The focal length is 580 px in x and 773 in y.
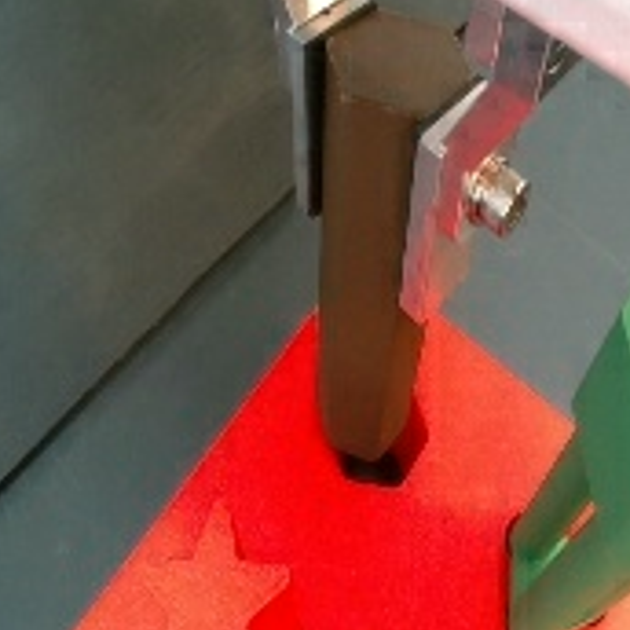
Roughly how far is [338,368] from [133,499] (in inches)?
4.58

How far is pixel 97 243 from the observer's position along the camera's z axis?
0.255 meters

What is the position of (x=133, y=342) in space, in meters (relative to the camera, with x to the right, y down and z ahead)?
(-0.083, 0.010, 0.266)

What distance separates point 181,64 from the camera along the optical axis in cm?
27.0

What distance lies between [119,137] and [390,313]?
0.156m

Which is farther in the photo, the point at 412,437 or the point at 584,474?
the point at 412,437

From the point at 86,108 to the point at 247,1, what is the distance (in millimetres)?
88

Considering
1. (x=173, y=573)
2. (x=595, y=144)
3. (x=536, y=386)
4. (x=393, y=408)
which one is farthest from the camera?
(x=595, y=144)

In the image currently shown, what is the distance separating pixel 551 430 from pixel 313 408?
84 millimetres

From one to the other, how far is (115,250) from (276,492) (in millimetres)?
122

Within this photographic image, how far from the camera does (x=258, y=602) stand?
0.126m

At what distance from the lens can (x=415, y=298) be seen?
14.8 centimetres

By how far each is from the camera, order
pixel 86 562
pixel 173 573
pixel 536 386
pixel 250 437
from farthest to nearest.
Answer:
pixel 536 386, pixel 86 562, pixel 250 437, pixel 173 573

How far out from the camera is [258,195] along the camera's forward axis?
0.295 metres

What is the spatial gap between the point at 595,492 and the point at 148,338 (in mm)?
215

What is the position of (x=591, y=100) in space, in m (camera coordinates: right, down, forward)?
(0.167, -0.097, 0.342)

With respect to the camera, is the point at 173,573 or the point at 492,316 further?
the point at 492,316

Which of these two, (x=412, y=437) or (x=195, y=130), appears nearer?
(x=412, y=437)

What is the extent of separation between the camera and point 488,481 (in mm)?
189

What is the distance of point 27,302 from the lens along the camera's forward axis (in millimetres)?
242

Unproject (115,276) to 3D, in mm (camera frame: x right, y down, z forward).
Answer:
(-89, -13, 260)

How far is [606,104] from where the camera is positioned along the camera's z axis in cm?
34.1

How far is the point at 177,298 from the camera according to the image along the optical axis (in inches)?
10.87
